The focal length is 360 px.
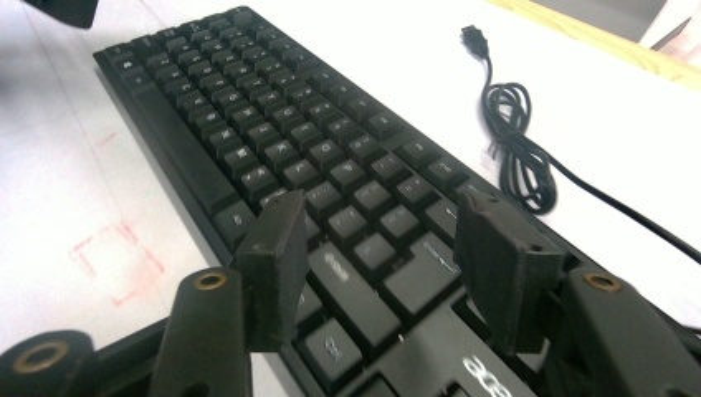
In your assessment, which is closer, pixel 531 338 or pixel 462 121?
pixel 531 338

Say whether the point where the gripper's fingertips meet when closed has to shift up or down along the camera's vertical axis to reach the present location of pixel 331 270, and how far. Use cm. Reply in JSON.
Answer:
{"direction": "down", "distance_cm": 2.1}

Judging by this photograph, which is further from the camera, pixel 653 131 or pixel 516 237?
pixel 653 131

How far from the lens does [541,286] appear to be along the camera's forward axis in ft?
0.241

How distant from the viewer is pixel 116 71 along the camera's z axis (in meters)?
0.240

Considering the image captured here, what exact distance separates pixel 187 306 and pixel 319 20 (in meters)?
0.323

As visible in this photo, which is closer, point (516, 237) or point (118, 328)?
point (516, 237)

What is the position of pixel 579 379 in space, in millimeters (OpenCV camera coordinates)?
(41, 32, 63)

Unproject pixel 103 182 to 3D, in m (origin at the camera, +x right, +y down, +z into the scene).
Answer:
(-0.137, -0.009, 0.198)

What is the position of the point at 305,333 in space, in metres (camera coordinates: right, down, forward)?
(-0.016, 0.050, 0.134)

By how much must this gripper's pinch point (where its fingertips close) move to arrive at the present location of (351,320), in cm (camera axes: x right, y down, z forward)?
(-0.8, 3.7, 2.3)

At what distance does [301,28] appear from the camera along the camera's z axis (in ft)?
1.042

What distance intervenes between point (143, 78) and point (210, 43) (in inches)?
2.15

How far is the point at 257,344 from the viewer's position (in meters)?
0.076

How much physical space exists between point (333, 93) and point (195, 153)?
90mm

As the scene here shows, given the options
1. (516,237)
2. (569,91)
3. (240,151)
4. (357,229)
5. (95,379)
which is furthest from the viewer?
(569,91)

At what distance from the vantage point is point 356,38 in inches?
12.25

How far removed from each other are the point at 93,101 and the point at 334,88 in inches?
6.57

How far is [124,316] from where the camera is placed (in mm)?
151

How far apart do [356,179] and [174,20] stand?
0.862ft

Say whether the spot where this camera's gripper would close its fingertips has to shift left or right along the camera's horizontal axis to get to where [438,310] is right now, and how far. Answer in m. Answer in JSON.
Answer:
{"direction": "right", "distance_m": 0.026}

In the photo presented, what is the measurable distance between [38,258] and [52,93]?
0.144m

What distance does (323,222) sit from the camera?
0.167 meters

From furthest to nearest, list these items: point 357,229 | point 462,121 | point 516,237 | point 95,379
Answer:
1. point 462,121
2. point 357,229
3. point 516,237
4. point 95,379

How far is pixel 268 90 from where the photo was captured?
0.739 feet

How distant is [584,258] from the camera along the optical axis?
151 mm

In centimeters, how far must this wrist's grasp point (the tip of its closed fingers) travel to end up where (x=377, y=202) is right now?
5.9
